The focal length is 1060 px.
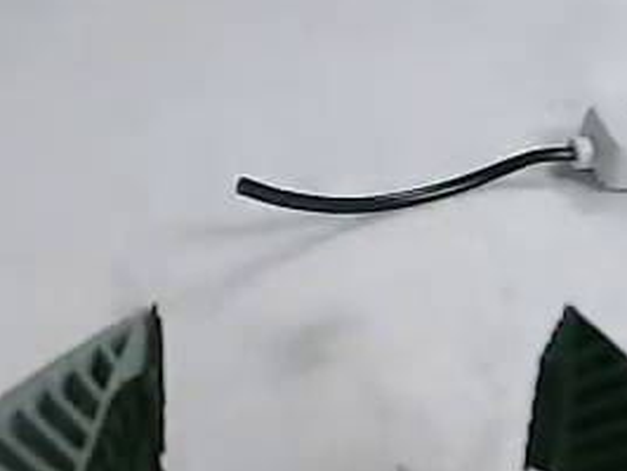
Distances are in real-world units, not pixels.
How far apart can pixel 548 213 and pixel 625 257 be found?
3.0cm

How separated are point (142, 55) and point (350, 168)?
115 mm

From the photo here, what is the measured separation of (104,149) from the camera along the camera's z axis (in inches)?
15.64

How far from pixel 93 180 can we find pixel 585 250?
17.3 centimetres

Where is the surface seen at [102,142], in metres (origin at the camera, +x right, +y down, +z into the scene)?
(-0.081, -0.035, 0.401)

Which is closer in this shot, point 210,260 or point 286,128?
point 210,260

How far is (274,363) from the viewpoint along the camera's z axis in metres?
0.32

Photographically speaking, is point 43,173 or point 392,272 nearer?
point 392,272

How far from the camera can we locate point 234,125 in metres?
0.41

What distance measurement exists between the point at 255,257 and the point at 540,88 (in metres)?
0.14

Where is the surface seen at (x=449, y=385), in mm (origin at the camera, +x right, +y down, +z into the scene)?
(39, 43, 316)

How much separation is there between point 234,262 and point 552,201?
0.11 meters

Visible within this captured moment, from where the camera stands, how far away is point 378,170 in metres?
0.39

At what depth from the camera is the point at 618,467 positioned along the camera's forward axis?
0.340ft

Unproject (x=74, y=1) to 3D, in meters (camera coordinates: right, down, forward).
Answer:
(-0.110, -0.108, 0.476)

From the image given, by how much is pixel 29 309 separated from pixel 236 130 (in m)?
0.11

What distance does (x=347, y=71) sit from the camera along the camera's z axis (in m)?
0.43

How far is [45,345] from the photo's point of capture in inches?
13.01

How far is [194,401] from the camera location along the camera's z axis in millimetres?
314

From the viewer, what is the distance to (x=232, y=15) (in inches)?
18.20

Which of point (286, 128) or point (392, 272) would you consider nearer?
point (392, 272)
